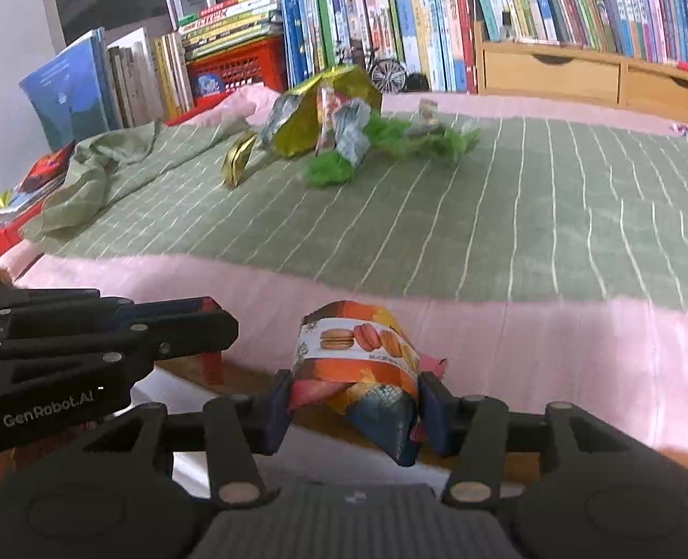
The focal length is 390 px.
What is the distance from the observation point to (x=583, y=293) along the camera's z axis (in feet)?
0.638

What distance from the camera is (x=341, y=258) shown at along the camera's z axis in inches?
10.33

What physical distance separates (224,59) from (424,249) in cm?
68.0

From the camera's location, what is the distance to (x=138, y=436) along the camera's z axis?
0.077 meters

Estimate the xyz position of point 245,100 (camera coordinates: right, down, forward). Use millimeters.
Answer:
(-190, -343, 692)

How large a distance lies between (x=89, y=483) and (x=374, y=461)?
0.121 m

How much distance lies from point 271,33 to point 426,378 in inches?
28.67

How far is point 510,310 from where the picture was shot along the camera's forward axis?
0.198 m

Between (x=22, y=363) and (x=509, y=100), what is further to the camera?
(x=509, y=100)

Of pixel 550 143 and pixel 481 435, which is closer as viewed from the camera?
pixel 481 435

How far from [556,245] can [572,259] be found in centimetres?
1.6

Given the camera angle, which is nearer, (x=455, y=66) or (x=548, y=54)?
(x=548, y=54)

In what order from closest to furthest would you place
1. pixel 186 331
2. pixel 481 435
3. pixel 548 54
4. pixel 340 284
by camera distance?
pixel 481 435 → pixel 186 331 → pixel 340 284 → pixel 548 54

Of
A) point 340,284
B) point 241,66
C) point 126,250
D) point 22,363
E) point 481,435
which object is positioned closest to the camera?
point 481,435

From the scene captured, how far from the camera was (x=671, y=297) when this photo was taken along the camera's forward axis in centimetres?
17.5

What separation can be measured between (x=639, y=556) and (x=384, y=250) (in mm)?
235

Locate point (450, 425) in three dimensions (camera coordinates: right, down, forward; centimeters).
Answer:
(2.6, 3.6, 9.1)

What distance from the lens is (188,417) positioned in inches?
3.41

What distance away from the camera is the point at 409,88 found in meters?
0.654

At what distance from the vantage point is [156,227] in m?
0.355

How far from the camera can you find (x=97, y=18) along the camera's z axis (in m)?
0.647

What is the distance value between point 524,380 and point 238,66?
770 millimetres

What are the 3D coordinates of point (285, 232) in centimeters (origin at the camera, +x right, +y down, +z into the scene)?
(-4.5, -3.6, 30.1)
